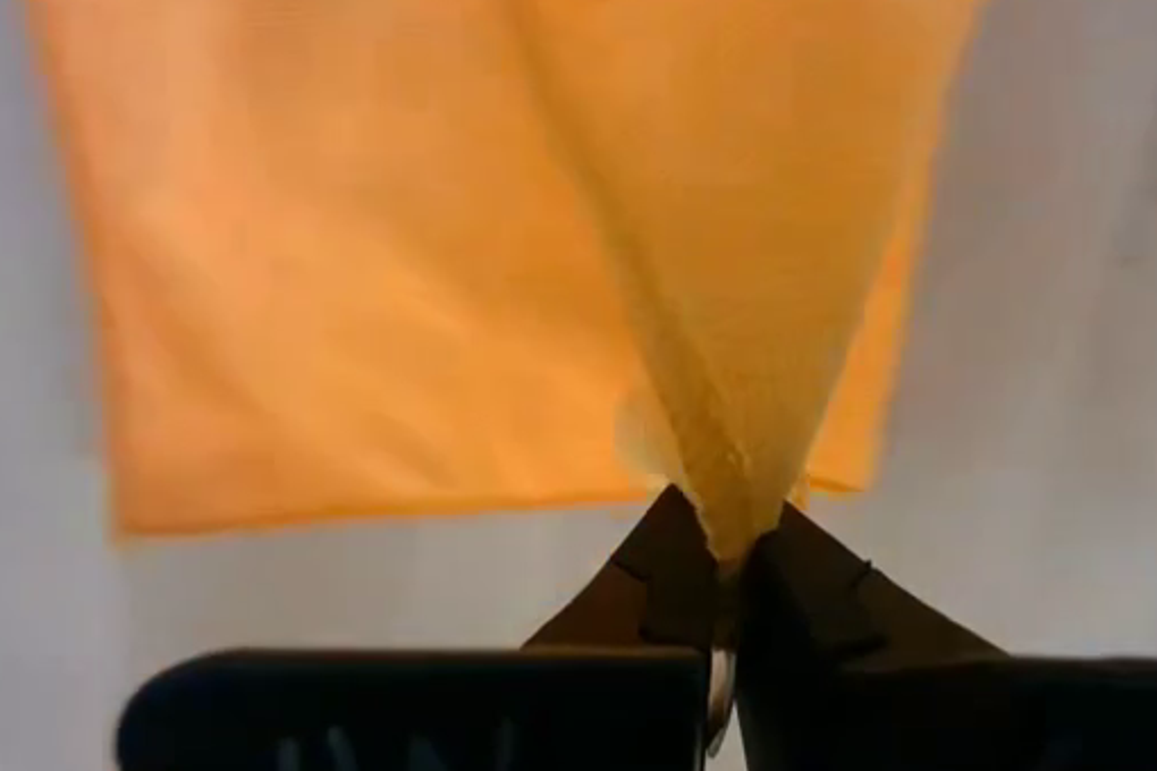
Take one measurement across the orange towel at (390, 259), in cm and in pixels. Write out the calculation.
Physical size ≈ 22.7 cm
Opposite edges: (89, 259), (913, 259)
Size in pixels = 913 − 89 = 824 px
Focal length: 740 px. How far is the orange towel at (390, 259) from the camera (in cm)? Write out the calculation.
Depth = focal length × physical size / size in pixels = 740 × 22.7 / 824 = 20.4 cm
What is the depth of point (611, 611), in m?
0.064
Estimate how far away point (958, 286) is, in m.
0.198
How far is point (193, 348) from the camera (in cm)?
20.8
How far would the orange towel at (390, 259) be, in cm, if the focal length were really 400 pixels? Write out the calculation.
Depth = focal length × physical size / size in pixels = 400 × 22.7 / 824 = 11.0 cm
